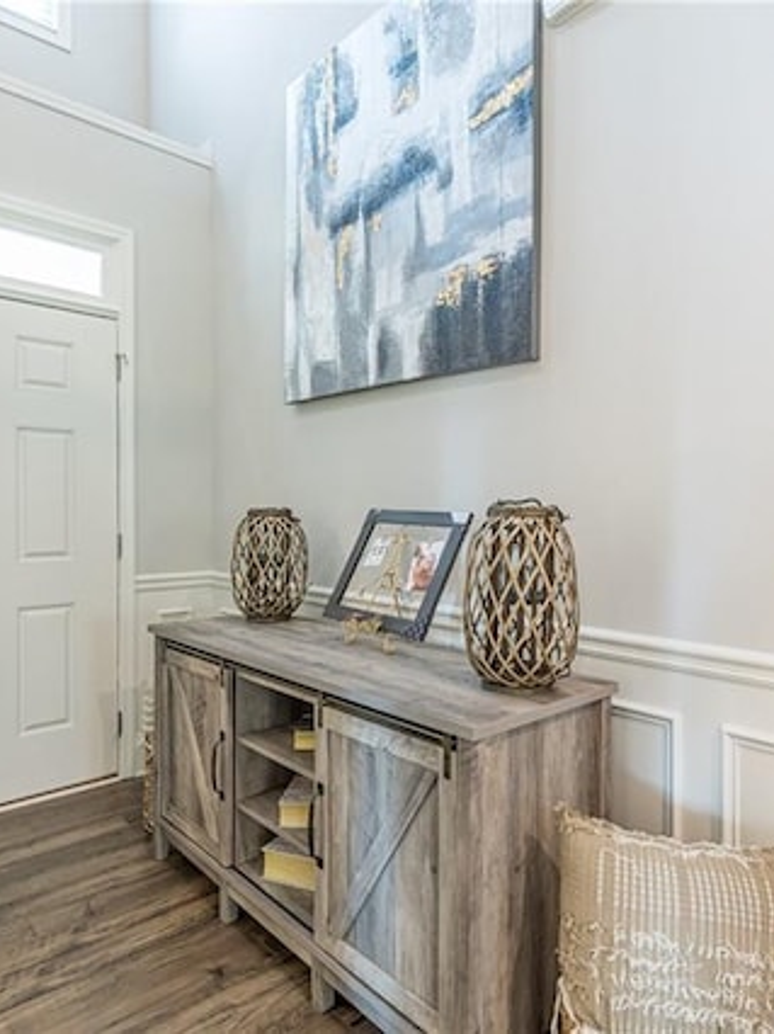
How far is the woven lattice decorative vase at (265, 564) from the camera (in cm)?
234.9
